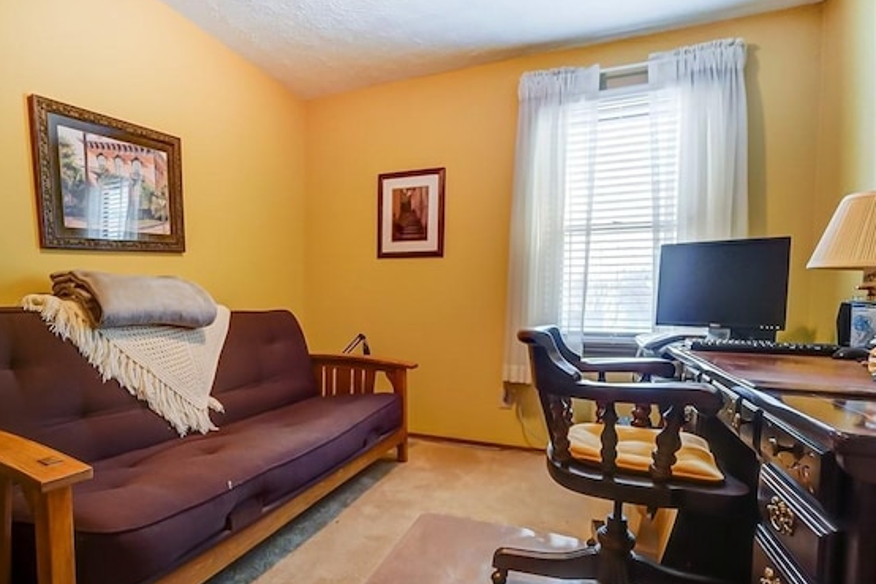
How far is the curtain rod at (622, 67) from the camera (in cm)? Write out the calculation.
Edges: (601, 72), (648, 64)
Real span ~ 25.7 cm
Apparent span = sqrt((648 - 601)**2 + (72 - 64)**2) = 48 px
Focal length ~ 490 px
Distance from the camera = focal length * real span / apparent span = 490 * 25.7 / 48 = 262.4 cm
